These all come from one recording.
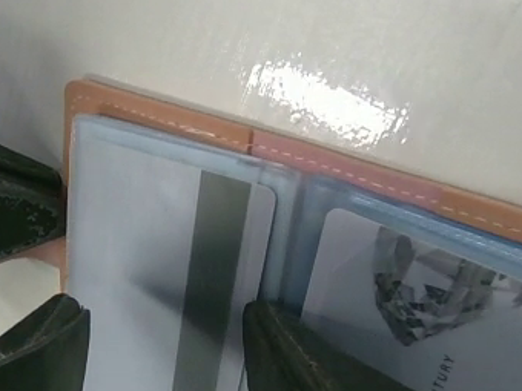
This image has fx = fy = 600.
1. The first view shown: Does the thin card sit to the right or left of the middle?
right
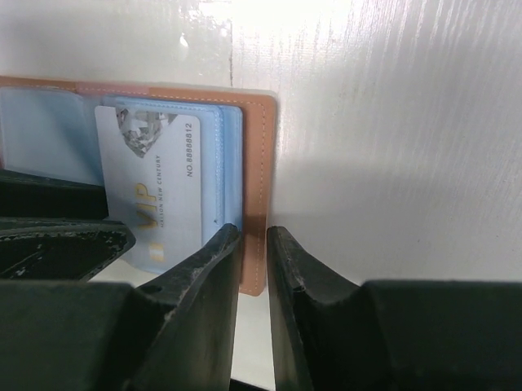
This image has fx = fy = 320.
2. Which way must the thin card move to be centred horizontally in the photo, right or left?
right
